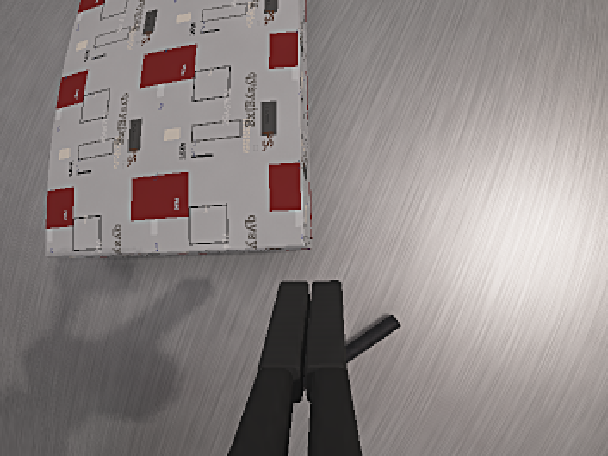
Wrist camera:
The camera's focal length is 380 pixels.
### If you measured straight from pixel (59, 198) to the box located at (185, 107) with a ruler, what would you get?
9.8 centimetres

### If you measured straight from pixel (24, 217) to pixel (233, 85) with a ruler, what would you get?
22.8 centimetres

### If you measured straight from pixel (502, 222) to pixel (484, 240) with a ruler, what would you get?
1.8 centimetres

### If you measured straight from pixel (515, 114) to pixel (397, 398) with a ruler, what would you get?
22.1 centimetres

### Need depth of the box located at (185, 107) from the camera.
19.5 centimetres

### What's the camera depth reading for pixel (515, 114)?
23.7 centimetres

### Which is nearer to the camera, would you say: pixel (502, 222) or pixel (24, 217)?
pixel (502, 222)

